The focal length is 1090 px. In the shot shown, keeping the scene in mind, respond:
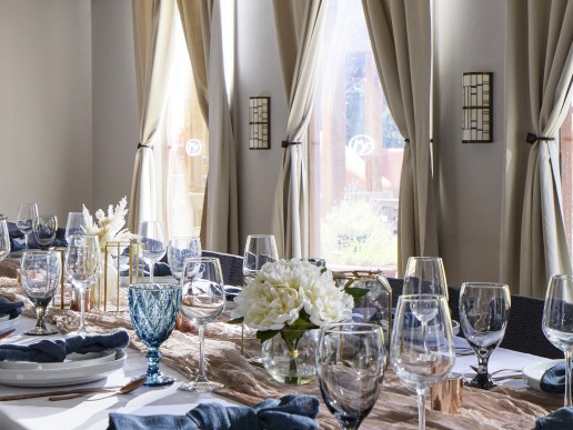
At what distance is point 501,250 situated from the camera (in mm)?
5535

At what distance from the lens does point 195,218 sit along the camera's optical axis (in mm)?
9013

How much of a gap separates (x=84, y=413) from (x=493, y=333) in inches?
28.1

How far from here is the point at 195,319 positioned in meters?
1.98

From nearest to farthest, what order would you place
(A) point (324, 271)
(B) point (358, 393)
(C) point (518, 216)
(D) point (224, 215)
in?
(B) point (358, 393) < (A) point (324, 271) < (C) point (518, 216) < (D) point (224, 215)

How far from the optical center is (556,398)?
1842mm

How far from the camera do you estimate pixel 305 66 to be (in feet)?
23.7

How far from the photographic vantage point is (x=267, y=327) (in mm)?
1773

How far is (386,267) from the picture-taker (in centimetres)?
669

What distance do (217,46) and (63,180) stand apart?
2892mm

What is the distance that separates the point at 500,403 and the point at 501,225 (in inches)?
155

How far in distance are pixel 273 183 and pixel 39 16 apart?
12.2 ft

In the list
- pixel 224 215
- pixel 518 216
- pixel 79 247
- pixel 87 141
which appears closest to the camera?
pixel 79 247

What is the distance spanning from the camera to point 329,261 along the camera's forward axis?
7.12m

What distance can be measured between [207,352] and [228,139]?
587 cm

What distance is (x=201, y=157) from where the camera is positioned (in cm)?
890

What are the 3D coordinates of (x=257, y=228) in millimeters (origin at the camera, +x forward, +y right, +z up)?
(7979, -213, -101)

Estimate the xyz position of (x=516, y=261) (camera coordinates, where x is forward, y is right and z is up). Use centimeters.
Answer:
(547, 116, -23)

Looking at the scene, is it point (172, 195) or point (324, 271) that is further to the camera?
point (172, 195)

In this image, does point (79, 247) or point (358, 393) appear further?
point (79, 247)

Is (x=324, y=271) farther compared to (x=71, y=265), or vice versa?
(x=71, y=265)

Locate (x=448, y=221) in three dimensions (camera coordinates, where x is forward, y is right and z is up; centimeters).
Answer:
(609, 90, -4)

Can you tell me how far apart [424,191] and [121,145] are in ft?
15.2
